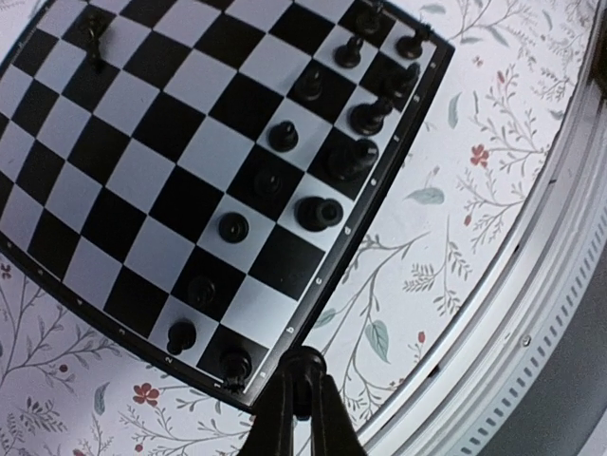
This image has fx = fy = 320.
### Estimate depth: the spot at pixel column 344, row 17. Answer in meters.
0.178 m

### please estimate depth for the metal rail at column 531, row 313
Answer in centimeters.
21.7 cm

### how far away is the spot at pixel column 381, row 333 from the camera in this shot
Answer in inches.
7.8 in

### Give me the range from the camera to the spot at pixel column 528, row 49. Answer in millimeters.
222 mm

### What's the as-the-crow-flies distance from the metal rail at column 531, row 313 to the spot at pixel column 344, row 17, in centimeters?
26.8 cm

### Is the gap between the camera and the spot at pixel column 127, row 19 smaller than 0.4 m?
Yes

